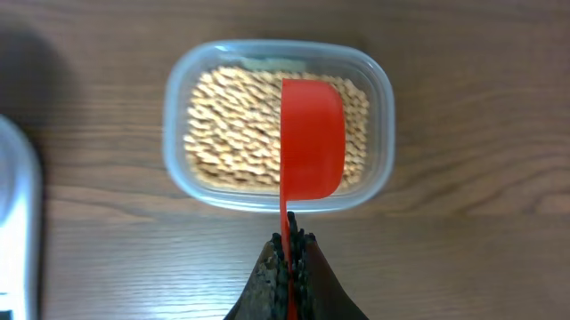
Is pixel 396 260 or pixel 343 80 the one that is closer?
pixel 343 80

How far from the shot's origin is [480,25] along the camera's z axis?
29.4 cm

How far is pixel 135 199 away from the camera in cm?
26.6

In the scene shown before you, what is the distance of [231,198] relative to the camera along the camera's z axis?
20.2cm

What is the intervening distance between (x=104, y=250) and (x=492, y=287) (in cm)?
36.7

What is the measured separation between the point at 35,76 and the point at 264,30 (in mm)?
220

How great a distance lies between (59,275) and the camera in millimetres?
259

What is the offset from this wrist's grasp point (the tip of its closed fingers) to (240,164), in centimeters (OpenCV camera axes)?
(-3.1, -3.1, 12.2)

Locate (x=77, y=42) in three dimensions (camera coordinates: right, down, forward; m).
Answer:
(-0.195, -0.111, 0.272)

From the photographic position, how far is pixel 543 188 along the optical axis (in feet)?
0.935

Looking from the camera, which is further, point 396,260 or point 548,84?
point 548,84

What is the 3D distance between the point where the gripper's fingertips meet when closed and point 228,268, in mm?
190

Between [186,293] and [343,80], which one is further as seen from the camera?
[186,293]

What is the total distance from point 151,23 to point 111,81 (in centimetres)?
6.8

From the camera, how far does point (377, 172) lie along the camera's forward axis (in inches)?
8.13

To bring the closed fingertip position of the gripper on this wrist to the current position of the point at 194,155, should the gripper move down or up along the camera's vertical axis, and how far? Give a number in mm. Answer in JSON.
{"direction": "up", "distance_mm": 37}

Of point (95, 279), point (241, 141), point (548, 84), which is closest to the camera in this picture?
point (241, 141)

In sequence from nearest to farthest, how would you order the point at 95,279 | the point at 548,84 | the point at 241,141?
the point at 241,141, the point at 95,279, the point at 548,84

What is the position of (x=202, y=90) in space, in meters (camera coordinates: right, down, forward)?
(-0.060, -0.051, 0.216)

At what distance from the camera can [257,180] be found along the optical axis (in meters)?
0.216

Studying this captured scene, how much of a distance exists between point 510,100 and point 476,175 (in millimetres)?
87

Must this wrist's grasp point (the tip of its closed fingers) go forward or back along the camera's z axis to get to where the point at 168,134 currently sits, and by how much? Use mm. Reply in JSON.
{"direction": "forward", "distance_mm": 104}

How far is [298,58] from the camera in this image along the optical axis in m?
0.214

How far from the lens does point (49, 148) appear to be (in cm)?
26.5

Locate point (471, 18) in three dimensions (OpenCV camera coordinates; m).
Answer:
(0.194, -0.144, 0.294)

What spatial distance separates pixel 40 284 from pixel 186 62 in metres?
0.242

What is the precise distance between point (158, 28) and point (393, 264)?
319 millimetres
